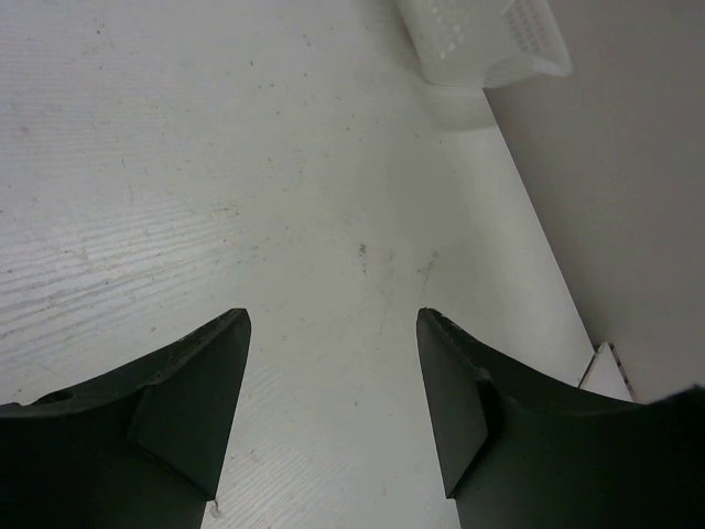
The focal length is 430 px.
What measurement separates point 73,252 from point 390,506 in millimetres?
246

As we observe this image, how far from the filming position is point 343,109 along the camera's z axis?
0.371 meters

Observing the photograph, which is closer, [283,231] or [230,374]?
[230,374]

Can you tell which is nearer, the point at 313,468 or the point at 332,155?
the point at 313,468

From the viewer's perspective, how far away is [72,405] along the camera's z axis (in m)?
0.068

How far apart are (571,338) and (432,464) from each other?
350mm

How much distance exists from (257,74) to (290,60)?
44 mm

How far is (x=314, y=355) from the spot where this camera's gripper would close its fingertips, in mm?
136

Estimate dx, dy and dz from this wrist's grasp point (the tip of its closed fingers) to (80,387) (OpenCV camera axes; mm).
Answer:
(-46, 6, -67)

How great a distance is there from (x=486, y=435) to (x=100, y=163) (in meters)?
0.224

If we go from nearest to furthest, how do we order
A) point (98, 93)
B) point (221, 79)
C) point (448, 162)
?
1. point (98, 93)
2. point (221, 79)
3. point (448, 162)

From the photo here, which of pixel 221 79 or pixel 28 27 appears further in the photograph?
pixel 221 79

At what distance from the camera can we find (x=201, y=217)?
9.82 inches

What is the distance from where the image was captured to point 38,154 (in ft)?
0.657

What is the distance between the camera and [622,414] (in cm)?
4.2

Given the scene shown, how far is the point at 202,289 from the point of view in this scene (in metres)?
0.238

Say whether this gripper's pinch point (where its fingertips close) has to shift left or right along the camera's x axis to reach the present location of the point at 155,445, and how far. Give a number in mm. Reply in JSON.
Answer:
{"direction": "left", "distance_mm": 30}

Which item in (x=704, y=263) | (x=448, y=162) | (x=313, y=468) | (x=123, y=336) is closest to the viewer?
(x=123, y=336)

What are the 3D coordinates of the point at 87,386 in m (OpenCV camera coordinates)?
(-0.050, 0.022, 0.083)

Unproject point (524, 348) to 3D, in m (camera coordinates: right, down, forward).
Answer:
(0.203, 0.088, 0.480)

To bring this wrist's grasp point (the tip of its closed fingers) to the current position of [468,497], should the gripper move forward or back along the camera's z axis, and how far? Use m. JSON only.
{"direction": "back", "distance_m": 0.061}

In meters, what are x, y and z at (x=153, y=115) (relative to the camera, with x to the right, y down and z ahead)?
(-0.110, -0.090, 0.247)

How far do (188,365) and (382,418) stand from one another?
9.20 inches

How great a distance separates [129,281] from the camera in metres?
0.213

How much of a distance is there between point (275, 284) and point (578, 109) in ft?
1.765

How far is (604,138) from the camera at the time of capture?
1.905 feet

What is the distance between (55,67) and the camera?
0.710 ft
